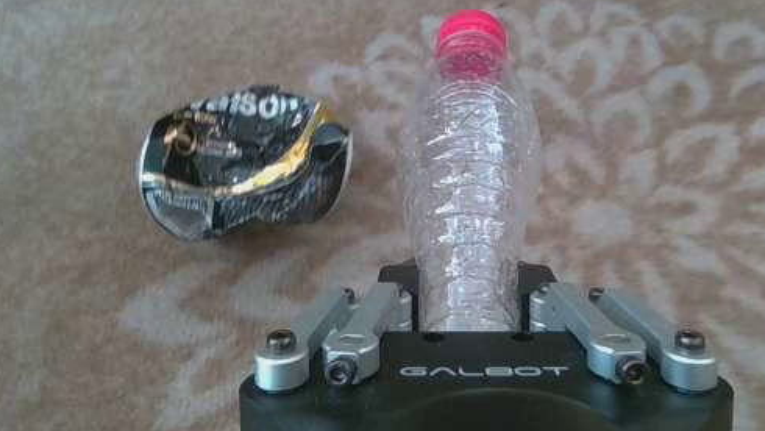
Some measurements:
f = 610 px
For my lab report, what is the width of the wad, in metres?
0.099 m.
Depth reading at the wad, in metres?
0.298 m.
